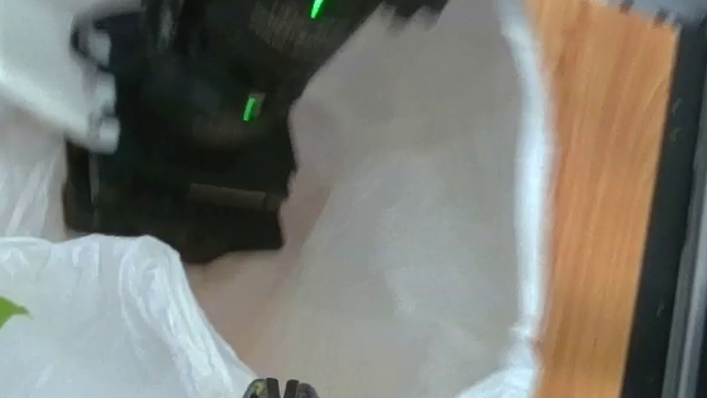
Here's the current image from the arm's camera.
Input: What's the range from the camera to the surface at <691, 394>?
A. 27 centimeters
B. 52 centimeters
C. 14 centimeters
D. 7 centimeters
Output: B
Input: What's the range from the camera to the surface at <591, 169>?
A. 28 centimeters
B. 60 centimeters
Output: B
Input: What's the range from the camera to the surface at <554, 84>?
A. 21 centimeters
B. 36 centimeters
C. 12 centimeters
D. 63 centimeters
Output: D
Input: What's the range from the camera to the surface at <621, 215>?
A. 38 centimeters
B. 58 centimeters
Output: B
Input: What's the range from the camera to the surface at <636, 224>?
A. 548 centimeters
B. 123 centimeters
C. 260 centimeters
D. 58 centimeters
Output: D
